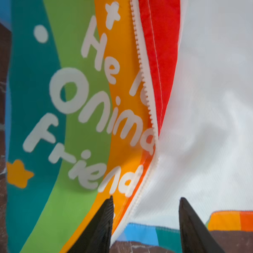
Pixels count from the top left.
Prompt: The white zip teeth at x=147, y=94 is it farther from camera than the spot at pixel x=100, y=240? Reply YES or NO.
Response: YES

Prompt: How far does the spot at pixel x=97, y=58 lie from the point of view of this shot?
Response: It's about 0.101 m away.

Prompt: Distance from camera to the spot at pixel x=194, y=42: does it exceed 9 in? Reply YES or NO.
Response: NO

